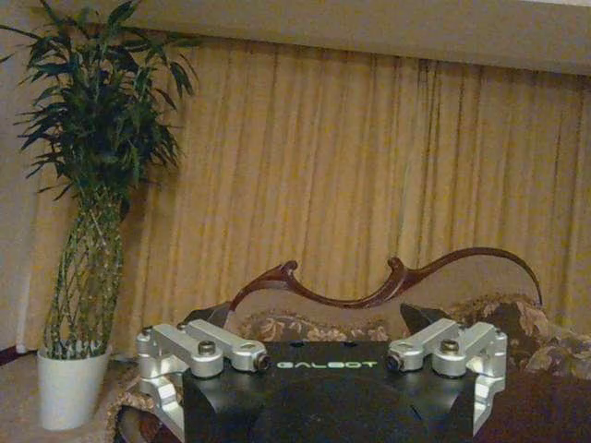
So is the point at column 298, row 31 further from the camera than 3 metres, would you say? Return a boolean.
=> false
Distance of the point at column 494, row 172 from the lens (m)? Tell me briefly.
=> 2.49 metres from the camera.
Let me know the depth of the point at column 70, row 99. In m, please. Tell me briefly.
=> 1.71 metres, roughly.
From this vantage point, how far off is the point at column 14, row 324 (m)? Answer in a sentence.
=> Its depth is about 2.40 metres.
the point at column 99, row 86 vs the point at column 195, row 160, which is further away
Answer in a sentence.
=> The point at column 195, row 160 is farther.
